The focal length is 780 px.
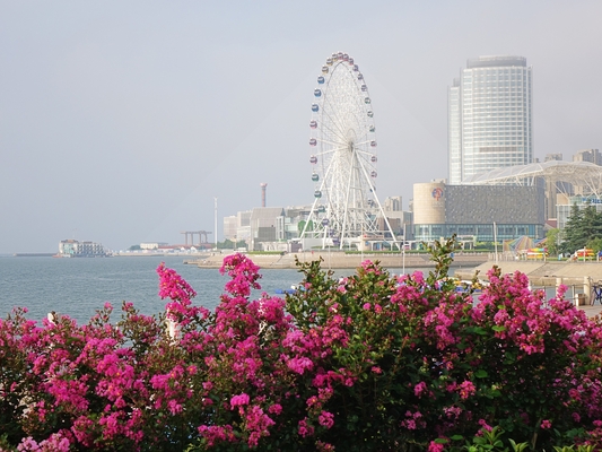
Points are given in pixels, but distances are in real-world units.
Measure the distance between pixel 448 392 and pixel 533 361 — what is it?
2.60 feet

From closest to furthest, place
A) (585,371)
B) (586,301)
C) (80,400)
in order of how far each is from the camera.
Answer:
(80,400), (585,371), (586,301)

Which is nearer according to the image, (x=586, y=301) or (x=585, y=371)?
(x=585, y=371)

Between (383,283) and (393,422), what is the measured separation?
127 cm

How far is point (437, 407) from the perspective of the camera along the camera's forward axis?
652cm

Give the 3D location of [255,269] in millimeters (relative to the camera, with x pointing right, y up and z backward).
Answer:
(-405, -390, -7013)

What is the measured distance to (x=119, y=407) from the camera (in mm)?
5765

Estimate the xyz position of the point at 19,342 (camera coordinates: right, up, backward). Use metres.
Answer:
(-2.27, -0.94, -6.34)

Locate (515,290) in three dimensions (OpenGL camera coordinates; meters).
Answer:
(1.84, -0.56, -6.67)

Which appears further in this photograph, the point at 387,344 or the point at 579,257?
the point at 579,257

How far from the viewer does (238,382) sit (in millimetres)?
5990

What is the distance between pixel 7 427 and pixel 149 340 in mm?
1519

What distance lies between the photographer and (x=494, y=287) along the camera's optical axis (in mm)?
6869

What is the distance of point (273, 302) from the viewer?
6808mm

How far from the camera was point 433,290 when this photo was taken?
7066 mm

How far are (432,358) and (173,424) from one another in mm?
2306

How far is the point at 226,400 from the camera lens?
19.9 ft

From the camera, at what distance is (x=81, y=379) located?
5.94 m

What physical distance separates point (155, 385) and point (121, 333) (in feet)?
4.29

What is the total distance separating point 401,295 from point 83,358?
105 inches

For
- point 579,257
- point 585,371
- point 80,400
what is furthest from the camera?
point 579,257

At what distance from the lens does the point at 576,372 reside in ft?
22.6
